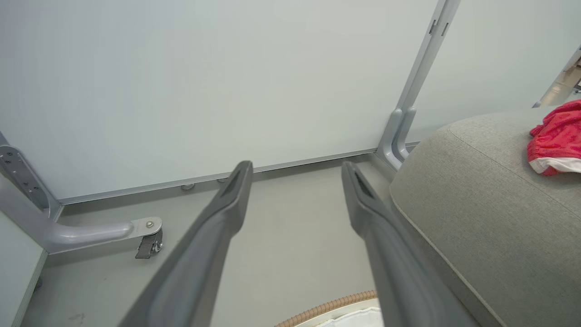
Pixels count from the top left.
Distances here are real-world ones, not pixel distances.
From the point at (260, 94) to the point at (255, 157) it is 18.3 cm.
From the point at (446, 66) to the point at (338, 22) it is 44.1 cm.
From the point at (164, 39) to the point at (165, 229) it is 43.0 cm.
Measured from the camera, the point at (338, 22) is 47.9 cm away.
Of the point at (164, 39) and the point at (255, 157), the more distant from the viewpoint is the point at (255, 157).
